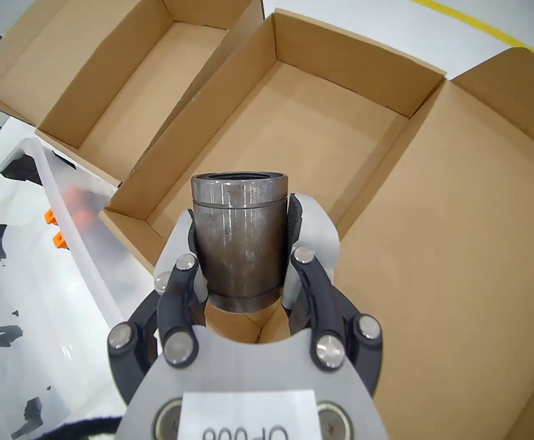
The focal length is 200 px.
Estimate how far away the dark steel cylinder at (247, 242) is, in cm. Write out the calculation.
Real size: about 4.6 cm
Endpoints: (197, 242), (286, 242)
Size in the image = 286 - 197 = 89 px
Distance = focal length * real size / size in the image = 200 * 4.6 / 89 = 10.3 cm
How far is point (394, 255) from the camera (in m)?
0.15
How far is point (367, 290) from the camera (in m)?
0.15
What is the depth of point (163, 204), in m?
0.27
